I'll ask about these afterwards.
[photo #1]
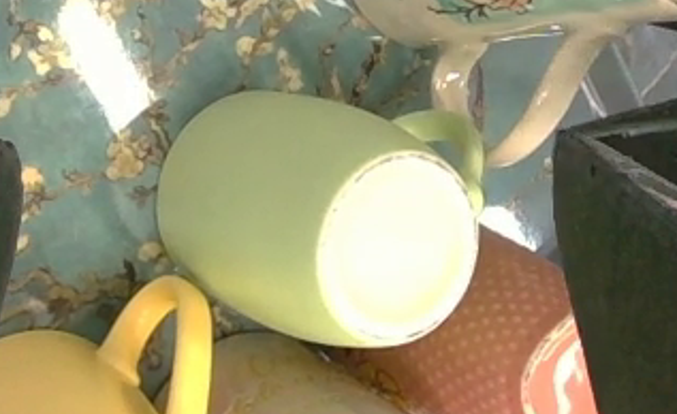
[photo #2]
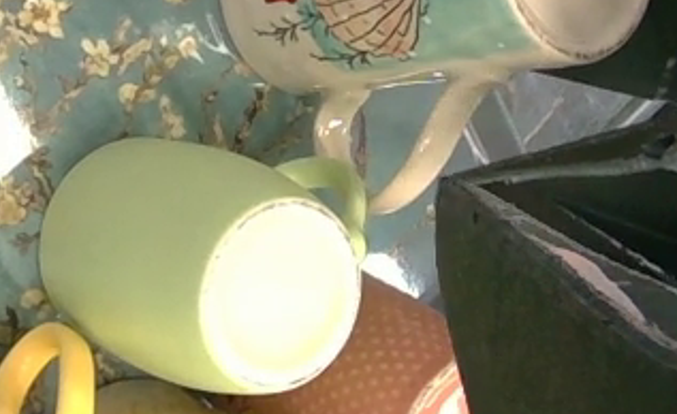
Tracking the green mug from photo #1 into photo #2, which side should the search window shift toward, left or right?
left

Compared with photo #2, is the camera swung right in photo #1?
no

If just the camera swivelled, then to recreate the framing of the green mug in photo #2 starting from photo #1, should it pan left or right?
right

